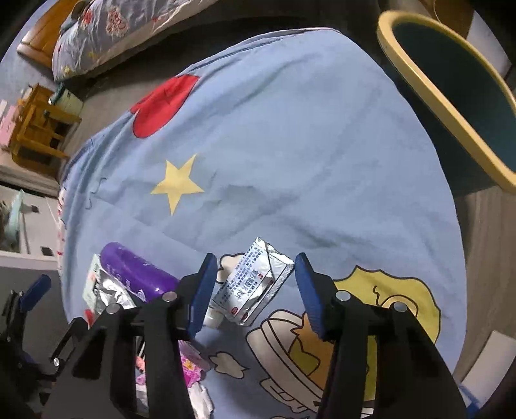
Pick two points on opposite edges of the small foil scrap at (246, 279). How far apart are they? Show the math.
Actual size ≈ 3.2 cm
Edges: (233, 269), (272, 298)
Apparent size = √((272 − 233)² + (298 − 269)²) = 49 px
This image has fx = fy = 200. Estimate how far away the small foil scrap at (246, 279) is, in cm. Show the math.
Depth = focal length × actual size / apparent size = 200 × 3.2 / 49 = 13.1 cm
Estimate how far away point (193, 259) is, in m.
0.144
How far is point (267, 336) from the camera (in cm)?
11.8
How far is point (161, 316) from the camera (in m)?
0.062
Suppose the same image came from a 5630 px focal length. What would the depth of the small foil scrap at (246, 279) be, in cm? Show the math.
Depth = focal length × actual size / apparent size = 5630 × 3.2 / 49 = 367.7 cm
